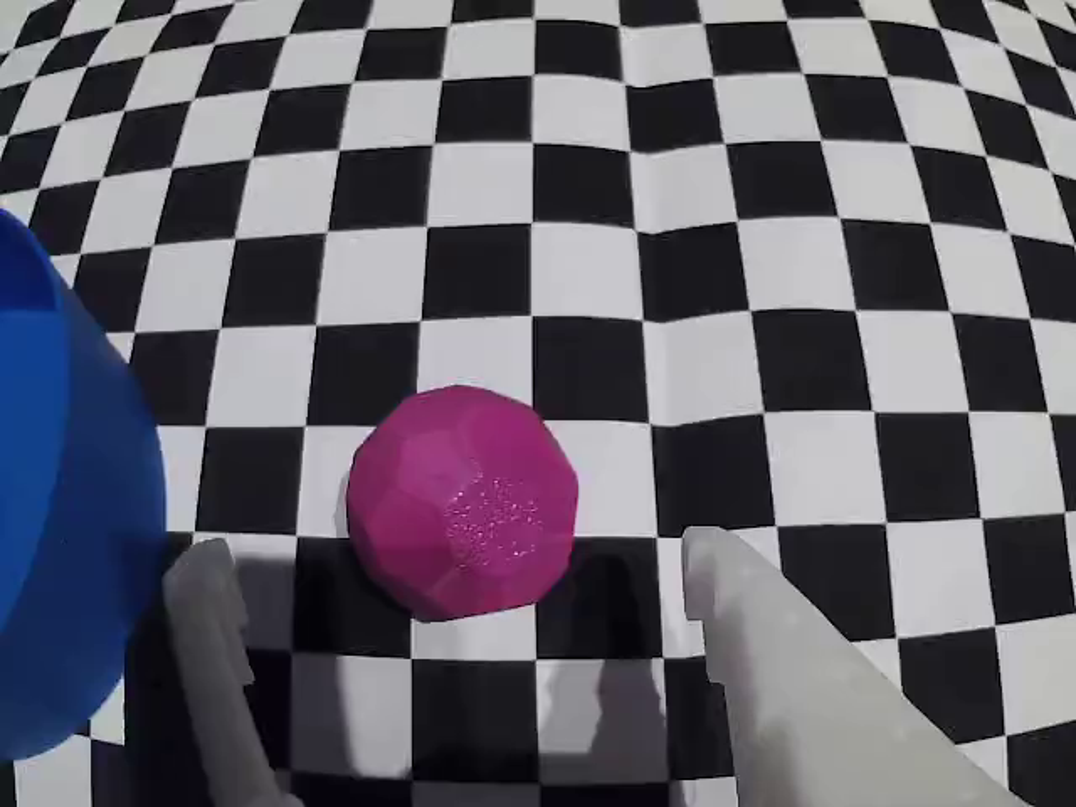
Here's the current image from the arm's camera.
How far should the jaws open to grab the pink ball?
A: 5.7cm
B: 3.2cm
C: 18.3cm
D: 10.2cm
B
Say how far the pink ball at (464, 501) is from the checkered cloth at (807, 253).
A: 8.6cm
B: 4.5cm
A
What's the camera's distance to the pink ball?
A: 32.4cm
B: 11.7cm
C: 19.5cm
B
